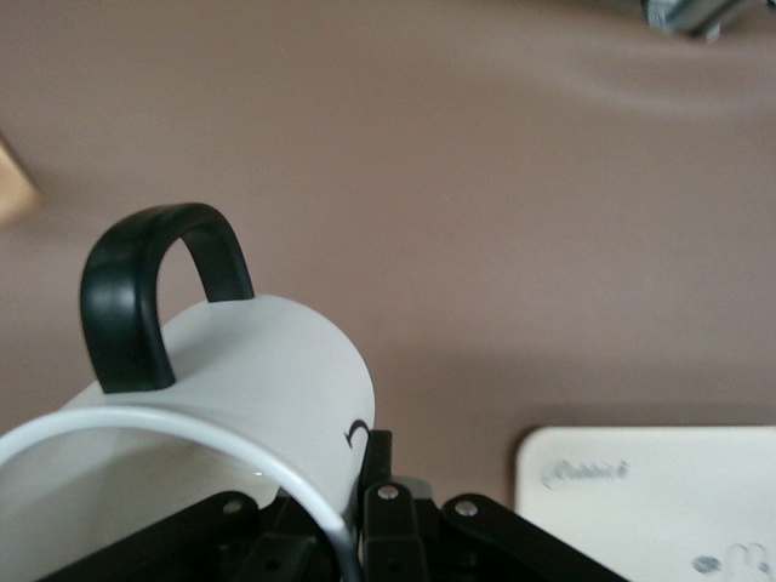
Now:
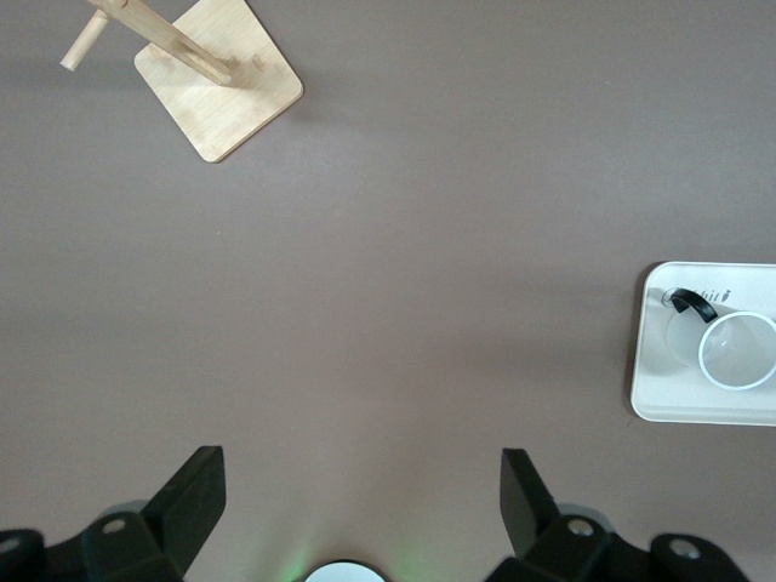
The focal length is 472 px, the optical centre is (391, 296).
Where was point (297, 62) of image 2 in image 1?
[28, 156]
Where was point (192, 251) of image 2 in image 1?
out of view
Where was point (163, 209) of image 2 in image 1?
out of view
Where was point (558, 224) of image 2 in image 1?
[398, 378]
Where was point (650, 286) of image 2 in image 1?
[525, 460]
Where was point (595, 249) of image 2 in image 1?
[450, 410]
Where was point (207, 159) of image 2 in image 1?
out of view
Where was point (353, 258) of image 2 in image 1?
hidden
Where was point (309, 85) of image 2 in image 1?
[45, 187]
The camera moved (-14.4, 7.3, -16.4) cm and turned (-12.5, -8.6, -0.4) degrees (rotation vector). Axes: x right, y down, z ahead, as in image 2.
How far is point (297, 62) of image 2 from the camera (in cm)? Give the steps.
Match in image 1: (28, 156)
Lens distortion: small
Corrected for the turn = (28, 156) rotated by (12.5, 8.6, 0.4) degrees = (105, 53)
Shift in x = 105 - 297 = -192 px
Pixels from centre = 105 - 391 = -286 px
Depth = (focal length · move right - pixels from centre · move ahead) / shift = (472 · (-14.4) - (-286) · (-16.4)) / (-192) = (-6796.8 - 4690.4) / (-192) = -11487.2 / (-192) = 59.8 cm
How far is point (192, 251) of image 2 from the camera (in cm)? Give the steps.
Match in image 1: out of view, so can't triangulate
Depth by eye ≈ 64.2 cm
